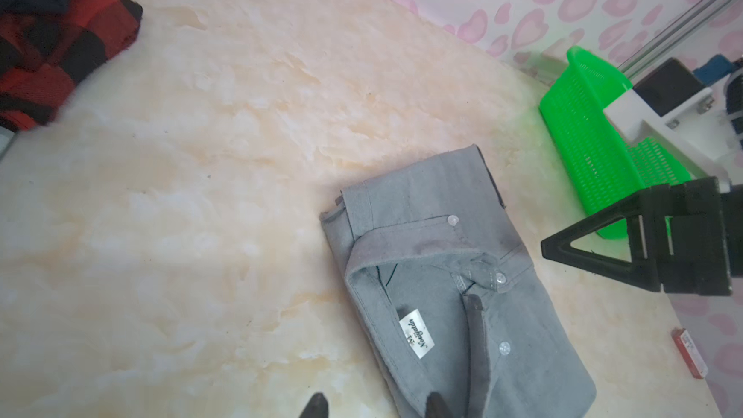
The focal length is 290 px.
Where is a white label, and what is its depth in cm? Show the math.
Position in the image: (414, 338)
Edge pixels: (407, 314), (426, 353)
Size in pixels = √((426 − 407)² + (353 − 314)²) = 43 px
True size ≈ 3.5 cm
Depth = focal length × true size / size in pixels = 290 × 3.5 / 43 = 23.6 cm
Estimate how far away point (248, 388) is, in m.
0.204
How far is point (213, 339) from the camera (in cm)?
20.5
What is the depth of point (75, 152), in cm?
21.0
